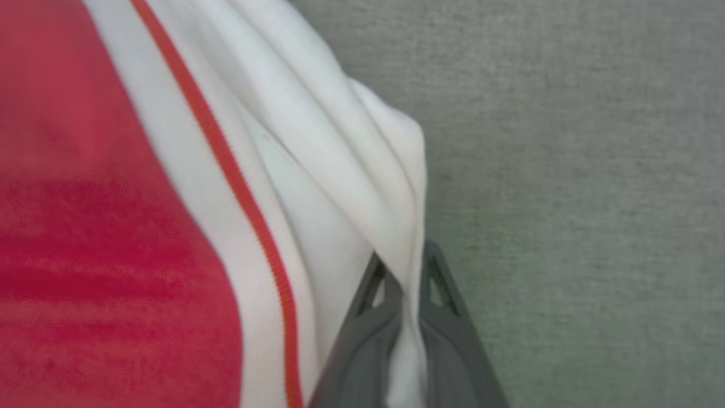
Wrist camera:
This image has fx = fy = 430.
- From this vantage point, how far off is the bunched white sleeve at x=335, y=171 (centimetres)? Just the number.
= 11.3
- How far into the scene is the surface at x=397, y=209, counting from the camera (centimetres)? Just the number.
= 11.0
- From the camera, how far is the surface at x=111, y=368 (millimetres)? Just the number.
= 115
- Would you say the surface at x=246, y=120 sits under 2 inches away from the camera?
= Nope.
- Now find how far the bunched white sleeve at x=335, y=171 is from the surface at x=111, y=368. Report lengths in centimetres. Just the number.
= 8.0
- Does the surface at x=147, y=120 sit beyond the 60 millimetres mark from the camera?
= Yep.
